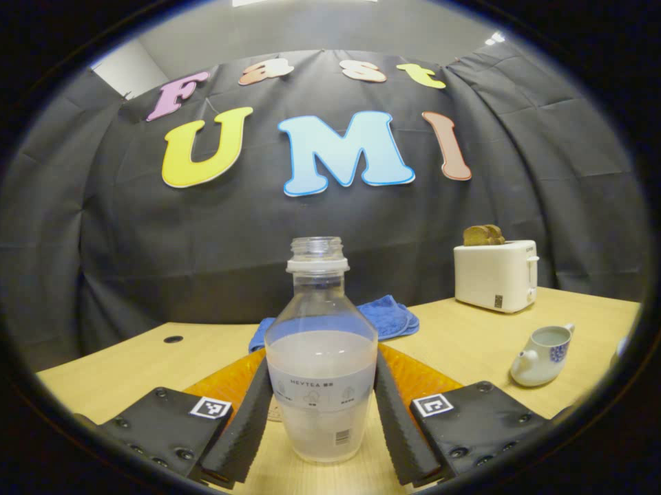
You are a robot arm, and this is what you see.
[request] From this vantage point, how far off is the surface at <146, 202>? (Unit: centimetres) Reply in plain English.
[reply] Estimated at 53 centimetres.
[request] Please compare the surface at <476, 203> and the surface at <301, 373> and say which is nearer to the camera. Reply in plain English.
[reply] I'd say the surface at <301, 373>.
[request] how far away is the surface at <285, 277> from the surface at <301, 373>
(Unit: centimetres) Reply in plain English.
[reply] Estimated: 49 centimetres.
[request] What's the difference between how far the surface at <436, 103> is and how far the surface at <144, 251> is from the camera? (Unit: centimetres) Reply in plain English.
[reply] 11 centimetres, approximately.
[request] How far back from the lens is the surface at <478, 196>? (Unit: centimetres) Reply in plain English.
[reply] Roughly 62 centimetres from the viewpoint.
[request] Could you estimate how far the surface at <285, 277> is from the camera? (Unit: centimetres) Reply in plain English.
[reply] Roughly 56 centimetres.
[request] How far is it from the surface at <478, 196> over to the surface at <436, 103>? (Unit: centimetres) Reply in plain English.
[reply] About 47 centimetres, straight-line.
